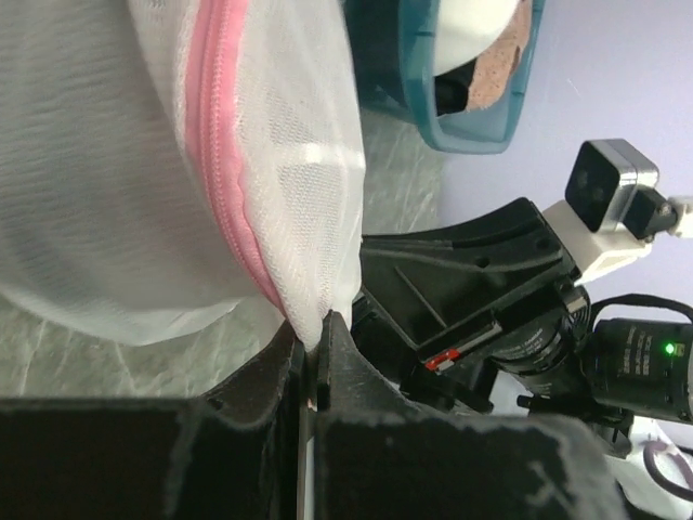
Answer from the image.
Between the spot at <639, 46> and the spot at <188, 273>, which is nearer the lens?
a: the spot at <188, 273>
b: the spot at <639, 46>
Answer: a
Find the depth of the spot at <116, 260>.
a: 40 cm
b: 23 cm
c: 13 cm
Answer: c
What's the camera depth reading for the spot at <106, 101>?
a: 11 cm
b: 5 cm
Answer: a
Would the spot at <675, 153> be more than 100 cm from the camera in this shot?
a: No
b: Yes
Answer: a
Work out how far the spot at <639, 46> is from the spot at <256, 335>.
a: 55 cm
b: 86 cm
Answer: a
